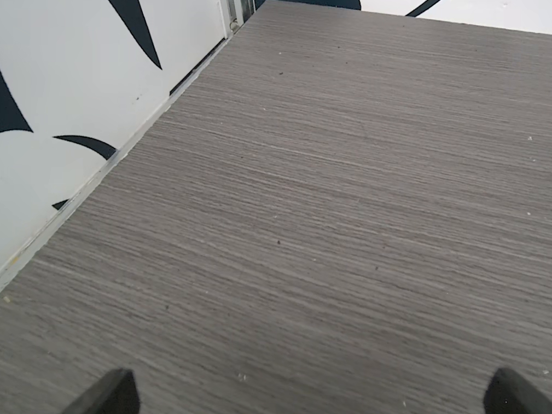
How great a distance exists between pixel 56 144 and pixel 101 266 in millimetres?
139

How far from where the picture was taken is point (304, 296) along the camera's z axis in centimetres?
19.5

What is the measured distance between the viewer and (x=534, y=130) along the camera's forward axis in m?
0.253

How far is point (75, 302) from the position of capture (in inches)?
8.25

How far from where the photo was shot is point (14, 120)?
0.274 meters

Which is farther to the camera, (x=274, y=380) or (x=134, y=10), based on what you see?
(x=134, y=10)

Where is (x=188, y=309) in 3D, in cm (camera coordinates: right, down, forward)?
(-4.4, 4.9, 19.9)

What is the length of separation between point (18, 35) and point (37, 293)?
0.168m

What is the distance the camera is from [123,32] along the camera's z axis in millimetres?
337

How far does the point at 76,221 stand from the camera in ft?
0.799

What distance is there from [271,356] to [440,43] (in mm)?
310

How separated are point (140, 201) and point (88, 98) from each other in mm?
132

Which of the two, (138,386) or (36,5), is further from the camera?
(36,5)

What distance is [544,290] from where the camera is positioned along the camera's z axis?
0.180m

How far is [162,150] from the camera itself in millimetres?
278

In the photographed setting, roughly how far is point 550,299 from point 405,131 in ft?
0.452

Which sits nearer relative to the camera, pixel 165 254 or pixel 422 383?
pixel 422 383

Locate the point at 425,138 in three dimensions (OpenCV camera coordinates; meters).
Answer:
(0.111, -0.047, 0.259)

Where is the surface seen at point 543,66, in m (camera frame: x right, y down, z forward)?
(0.236, -0.115, 0.297)

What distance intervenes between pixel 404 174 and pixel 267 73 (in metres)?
0.160

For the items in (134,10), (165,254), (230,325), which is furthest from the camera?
(134,10)

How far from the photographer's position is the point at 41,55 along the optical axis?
27.9cm

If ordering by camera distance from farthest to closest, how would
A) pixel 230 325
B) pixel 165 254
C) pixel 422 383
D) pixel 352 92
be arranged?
1. pixel 352 92
2. pixel 165 254
3. pixel 230 325
4. pixel 422 383
